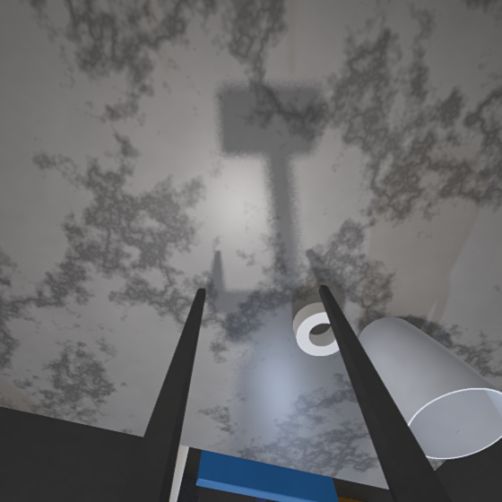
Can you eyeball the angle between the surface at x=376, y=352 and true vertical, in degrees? 6
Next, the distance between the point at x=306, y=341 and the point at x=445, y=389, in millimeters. 113
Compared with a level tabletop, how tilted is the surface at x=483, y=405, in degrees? 89
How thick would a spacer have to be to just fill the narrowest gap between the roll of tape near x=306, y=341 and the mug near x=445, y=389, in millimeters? 23
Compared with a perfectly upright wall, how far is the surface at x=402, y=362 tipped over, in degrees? 3
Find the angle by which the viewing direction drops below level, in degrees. 71
